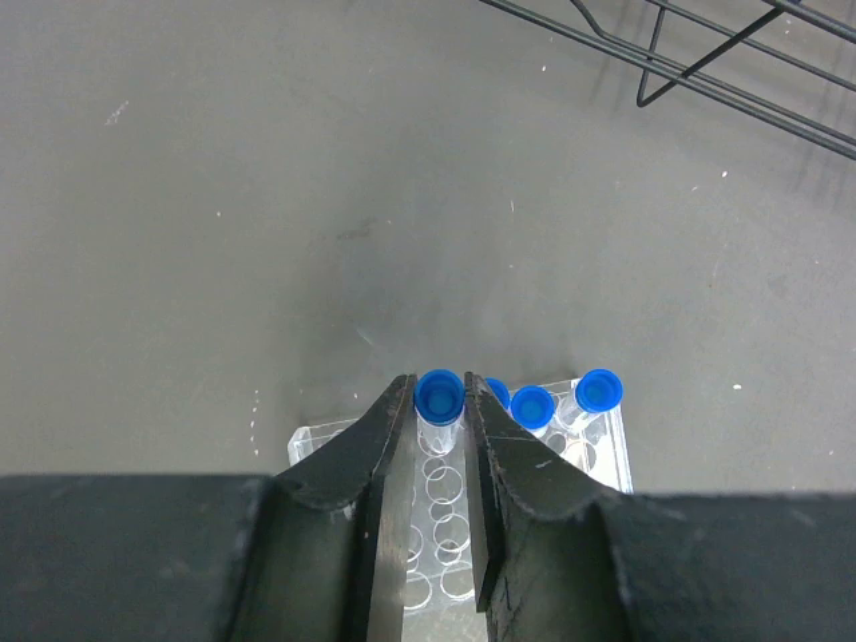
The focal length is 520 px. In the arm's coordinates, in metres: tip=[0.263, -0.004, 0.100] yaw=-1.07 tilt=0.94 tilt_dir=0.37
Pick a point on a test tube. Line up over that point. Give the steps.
Test tube: at (439, 393)
Going straight down, the gripper lands at: (438, 389)
Gap right in the picture ~ -0.002 m
Gap up in the picture ~ 0.000 m
Picture right, in the arm's axes = (cos(yaw), sin(yaw)) = (cos(-1.07), sin(-1.07)) = (0.480, -0.877)
Picture up, in the arm's axes = (-sin(yaw), cos(yaw)) = (0.877, 0.480)
Move = gap right * picture right + gap up * picture up = -0.002 * (0.480, -0.877) + 0.000 * (0.877, 0.480) = (-0.001, 0.002) m
New position = tip + move = (0.263, -0.004) + (-0.001, 0.002) = (0.262, -0.002) m
Length of the move = sqrt((-0.001)**2 + 0.002**2) = 0.002 m
Lined up already (within 0.02 m)? 0.002 < 0.02, so yes
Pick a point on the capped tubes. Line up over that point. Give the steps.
Capped tubes: at (532, 405)
Going straight down, the gripper lands at: (438, 389)
Gap right in the picture ~ 0.029 m
Gap up in the picture ~ -0.006 m
Picture right, in the arm's axes = (cos(yaw), sin(yaw)) = (cos(-1.07), sin(-1.07)) = (0.480, -0.877)
Picture up, in the arm's axes = (-sin(yaw), cos(yaw)) = (0.877, 0.480)
Move = gap right * picture right + gap up * picture up = 0.029 * (0.480, -0.877) + (-0.006) * (0.877, 0.480) = (0.009, -0.028) m
New position = tip + move = (0.263, -0.004) + (0.009, -0.028) = (0.272, -0.032) m
Length of the move = sqrt(0.009**2 + (-0.028)**2) = 0.029 m
Lined up already (within 0.02 m)? 0.029 >= 0.02, so no
